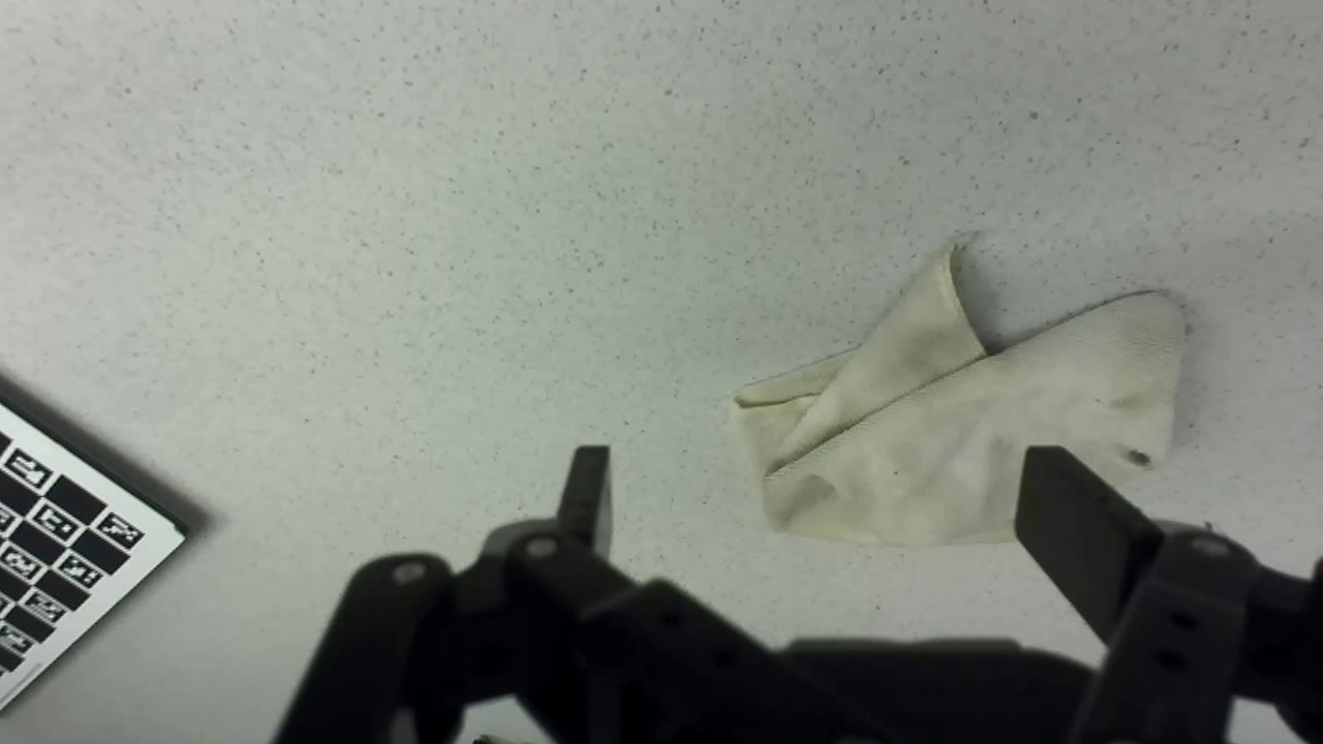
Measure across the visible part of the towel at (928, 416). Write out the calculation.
True span ≈ 21.5 cm
Edges: (761, 500), (1166, 297)
Apparent span = sqrt((1166 - 761)^2 + (500 - 297)^2) = 453 px
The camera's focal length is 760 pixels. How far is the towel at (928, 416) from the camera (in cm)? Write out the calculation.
Depth = focal length * true span / apparent span = 760 * 21.5 / 453 = 36.1 cm
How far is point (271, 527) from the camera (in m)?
0.472
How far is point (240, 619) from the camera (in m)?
0.527
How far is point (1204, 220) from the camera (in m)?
0.314
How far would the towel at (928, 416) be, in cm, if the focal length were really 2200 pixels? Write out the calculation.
Depth = focal length * true span / apparent span = 2200 * 21.5 / 453 = 104.4 cm
